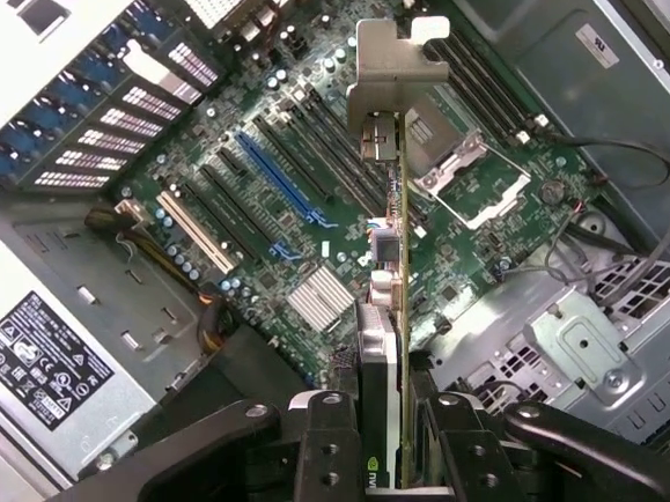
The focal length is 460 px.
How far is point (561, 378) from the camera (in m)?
0.335
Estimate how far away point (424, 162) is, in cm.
38.6
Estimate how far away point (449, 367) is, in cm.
41.7
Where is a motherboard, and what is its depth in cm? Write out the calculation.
Pixel: (335, 294)
Edge pixels: (229, 46), (476, 300)
Size in pixels = sqrt((476 - 229)**2 + (300 - 46)**2) = 354 px
Physical size ~ 29.9 cm
Distance = focal length * physical size / size in pixels = 460 * 29.9 / 354 = 38.9 cm
